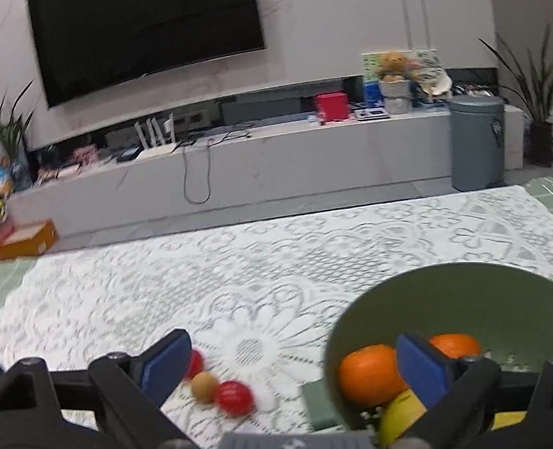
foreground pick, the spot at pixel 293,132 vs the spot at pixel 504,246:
the spot at pixel 504,246
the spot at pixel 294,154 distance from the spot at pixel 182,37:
0.79 m
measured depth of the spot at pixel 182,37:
1.70 m
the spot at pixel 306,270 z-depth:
0.48 m
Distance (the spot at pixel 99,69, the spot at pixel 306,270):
1.81 m
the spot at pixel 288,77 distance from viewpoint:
1.86 m
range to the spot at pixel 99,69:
1.77 m
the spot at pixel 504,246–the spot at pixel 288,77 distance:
1.62 m
